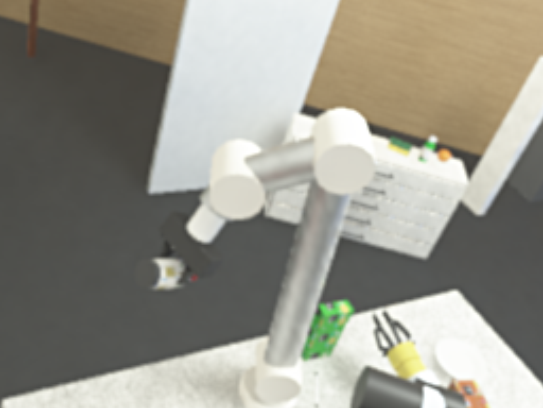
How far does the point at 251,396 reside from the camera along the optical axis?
1.474 meters

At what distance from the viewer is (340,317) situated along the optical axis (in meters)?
1.581

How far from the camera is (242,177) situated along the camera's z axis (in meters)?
1.153

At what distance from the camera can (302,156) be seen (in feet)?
3.671

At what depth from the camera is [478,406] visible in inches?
62.48

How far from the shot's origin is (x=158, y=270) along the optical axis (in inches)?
48.13

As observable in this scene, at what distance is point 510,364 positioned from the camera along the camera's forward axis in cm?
186.0

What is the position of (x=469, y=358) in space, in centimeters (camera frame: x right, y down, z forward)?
(56.2, 43.7, 182.4)

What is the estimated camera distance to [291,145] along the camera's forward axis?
44.90 inches

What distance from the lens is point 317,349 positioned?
1.635 m

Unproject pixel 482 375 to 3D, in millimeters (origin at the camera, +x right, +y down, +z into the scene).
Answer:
(580, 471, 1771)
